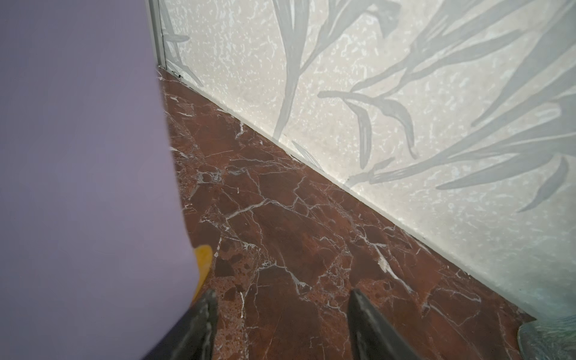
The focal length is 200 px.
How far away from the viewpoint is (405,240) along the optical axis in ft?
1.306

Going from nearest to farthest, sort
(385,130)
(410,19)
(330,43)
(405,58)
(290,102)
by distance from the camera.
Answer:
(410,19)
(405,58)
(330,43)
(385,130)
(290,102)

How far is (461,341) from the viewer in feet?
0.999

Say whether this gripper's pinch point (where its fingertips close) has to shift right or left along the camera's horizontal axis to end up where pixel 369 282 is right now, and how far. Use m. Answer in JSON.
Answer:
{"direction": "right", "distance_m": 0.140}

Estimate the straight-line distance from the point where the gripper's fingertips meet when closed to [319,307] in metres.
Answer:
0.221

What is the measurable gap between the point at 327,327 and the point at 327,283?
0.175ft

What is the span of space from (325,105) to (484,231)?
375mm

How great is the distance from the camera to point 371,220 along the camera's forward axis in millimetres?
406

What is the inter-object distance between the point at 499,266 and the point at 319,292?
15.29 inches

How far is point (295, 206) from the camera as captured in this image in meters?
0.375

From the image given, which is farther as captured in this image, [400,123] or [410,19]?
[400,123]

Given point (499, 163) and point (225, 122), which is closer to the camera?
point (499, 163)

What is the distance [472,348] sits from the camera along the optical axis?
302 mm

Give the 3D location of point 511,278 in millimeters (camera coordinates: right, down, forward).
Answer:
(449, 177, 393)

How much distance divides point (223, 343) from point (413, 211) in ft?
1.361

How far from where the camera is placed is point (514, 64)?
0.263 metres

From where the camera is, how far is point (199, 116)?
45.8 cm

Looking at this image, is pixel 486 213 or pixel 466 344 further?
pixel 486 213

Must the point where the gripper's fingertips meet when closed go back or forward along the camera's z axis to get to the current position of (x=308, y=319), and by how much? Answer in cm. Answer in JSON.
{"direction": "forward", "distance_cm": 17.1}

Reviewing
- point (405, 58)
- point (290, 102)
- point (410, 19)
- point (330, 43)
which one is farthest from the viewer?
point (290, 102)

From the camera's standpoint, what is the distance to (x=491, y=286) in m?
0.412

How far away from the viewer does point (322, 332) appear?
0.261m

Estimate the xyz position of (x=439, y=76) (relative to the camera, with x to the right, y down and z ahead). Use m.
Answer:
(0.240, -0.148, 0.305)

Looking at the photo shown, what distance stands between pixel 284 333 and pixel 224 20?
0.534 meters

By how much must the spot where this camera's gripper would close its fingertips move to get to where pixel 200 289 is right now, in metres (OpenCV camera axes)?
(-0.103, 0.078, 0.162)

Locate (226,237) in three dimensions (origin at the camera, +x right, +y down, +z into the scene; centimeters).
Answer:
(-8.3, 7.8, 30.4)

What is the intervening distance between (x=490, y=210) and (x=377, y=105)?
26.4 cm
